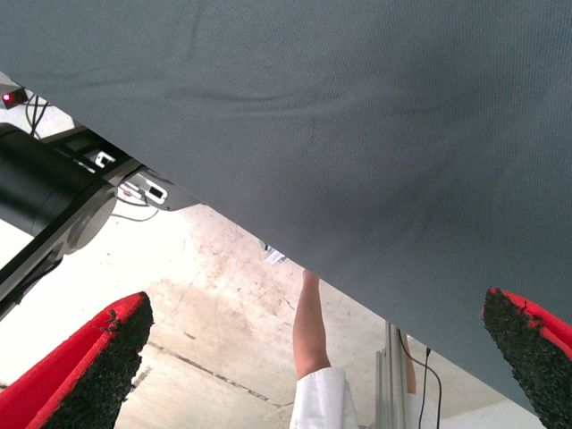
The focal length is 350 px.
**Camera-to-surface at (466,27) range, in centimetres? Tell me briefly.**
Roughly 14.5 cm.

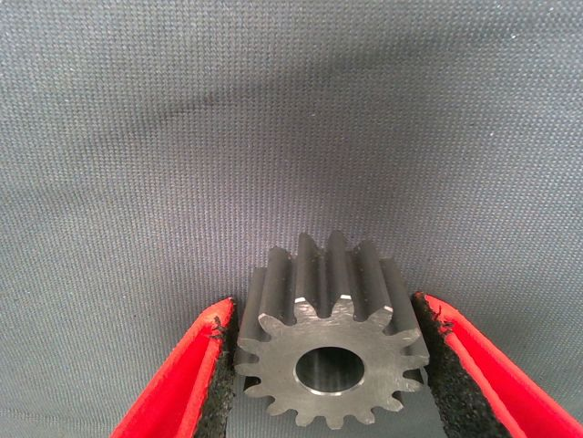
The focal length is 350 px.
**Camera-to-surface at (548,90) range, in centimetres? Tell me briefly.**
Roughly 6.9 cm.

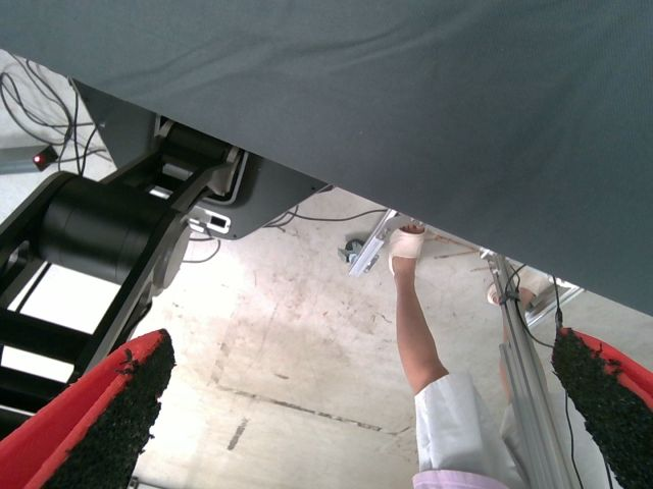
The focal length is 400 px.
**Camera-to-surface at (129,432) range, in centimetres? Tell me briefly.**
Roughly 7.7 cm.

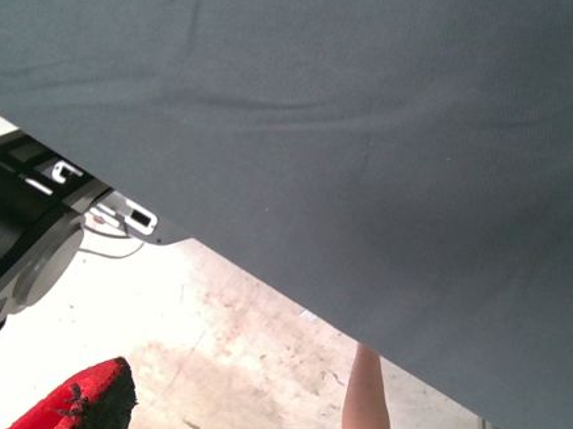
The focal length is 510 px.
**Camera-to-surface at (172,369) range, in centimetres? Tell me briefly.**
Roughly 188.1 cm.

